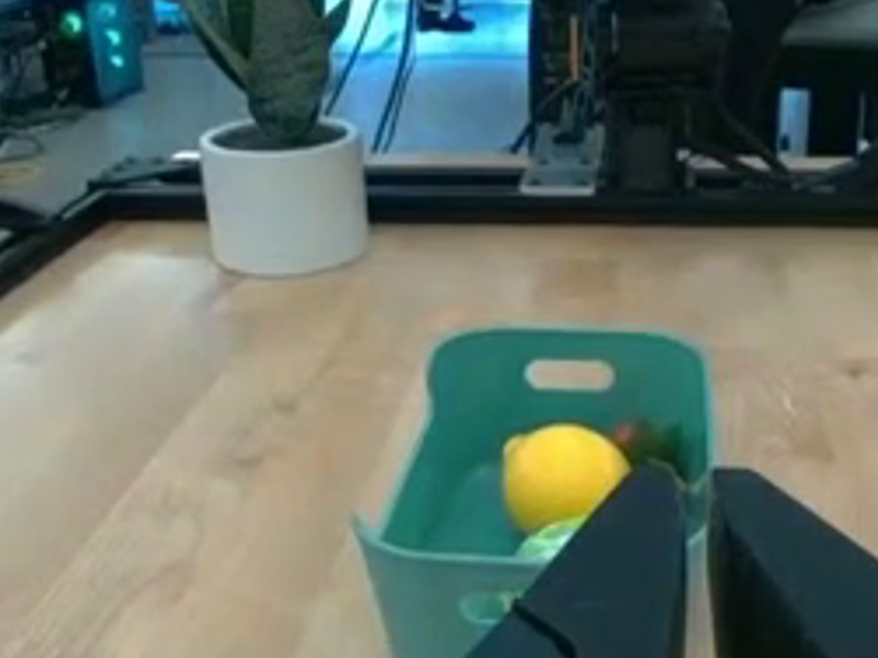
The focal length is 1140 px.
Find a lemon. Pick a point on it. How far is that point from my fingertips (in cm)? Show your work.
Where the fingertips would meet: at (705, 528), depth ≈ 11.0 cm
Lemon: at (564, 474), depth ≈ 37.9 cm
Forward = object depth - fingertip depth = 37.9 - 11.0 = 26.9 cm
Right of the fingertips ≈ -2.2 cm
Down from the fingertips ≈ 2.9 cm
Straight-line distance = √(forward² + right² + down²) = √(26.9² + (-2.2)² + 2.9²) = 27.1 cm
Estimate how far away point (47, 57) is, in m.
4.08
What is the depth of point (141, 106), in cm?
410.1
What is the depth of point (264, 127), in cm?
66.7
